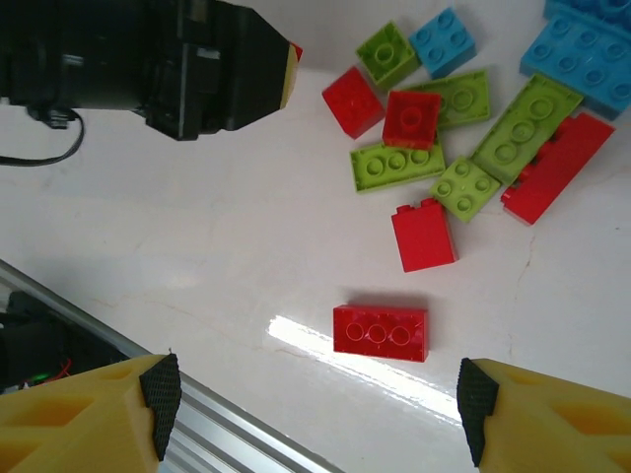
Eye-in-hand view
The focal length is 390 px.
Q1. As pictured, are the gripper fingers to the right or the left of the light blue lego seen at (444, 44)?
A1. left

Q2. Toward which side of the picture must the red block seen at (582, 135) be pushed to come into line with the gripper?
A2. left

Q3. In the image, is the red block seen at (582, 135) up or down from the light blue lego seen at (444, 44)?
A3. down

